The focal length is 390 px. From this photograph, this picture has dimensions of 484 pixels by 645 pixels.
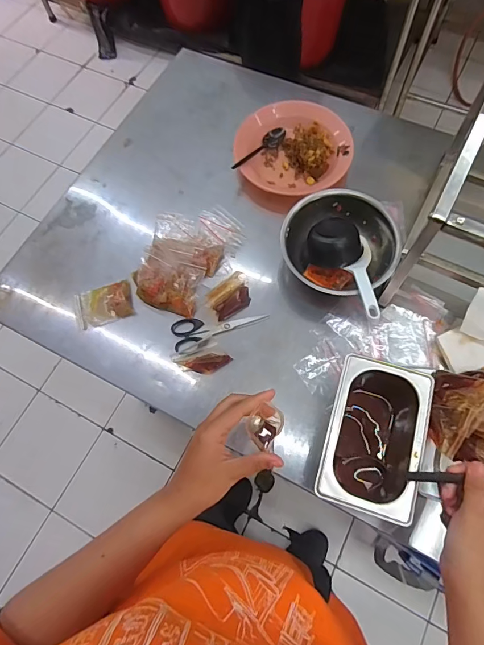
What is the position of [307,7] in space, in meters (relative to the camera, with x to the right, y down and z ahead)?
(0.264, -1.259, 1.560)

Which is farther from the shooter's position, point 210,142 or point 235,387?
point 210,142

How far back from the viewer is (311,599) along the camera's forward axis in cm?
36.1

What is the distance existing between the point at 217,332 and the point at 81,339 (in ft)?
0.731

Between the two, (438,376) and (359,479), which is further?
(438,376)

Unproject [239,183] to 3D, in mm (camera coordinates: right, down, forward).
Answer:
(-4, -265, 745)

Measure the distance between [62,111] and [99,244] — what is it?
1672 mm

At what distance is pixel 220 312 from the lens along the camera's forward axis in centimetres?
61.4

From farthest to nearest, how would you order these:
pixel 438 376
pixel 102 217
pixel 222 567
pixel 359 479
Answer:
1. pixel 102 217
2. pixel 438 376
3. pixel 359 479
4. pixel 222 567

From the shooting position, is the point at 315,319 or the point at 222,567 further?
the point at 315,319

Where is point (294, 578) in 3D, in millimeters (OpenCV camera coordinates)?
(49, 239, 366)

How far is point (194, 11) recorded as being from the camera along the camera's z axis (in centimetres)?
191.4

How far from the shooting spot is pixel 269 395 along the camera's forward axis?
0.428 meters

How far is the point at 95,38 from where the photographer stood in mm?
2084

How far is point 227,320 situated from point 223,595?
37.9cm

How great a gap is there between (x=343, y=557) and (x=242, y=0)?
1.800 meters

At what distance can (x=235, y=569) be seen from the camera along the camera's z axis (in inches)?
13.46

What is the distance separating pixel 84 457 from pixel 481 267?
134.6 centimetres

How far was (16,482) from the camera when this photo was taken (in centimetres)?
138.6

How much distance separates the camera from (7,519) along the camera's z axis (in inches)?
52.77

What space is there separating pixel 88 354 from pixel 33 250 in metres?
0.223

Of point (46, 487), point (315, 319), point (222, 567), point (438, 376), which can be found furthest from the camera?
point (46, 487)

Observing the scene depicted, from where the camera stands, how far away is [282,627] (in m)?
0.333
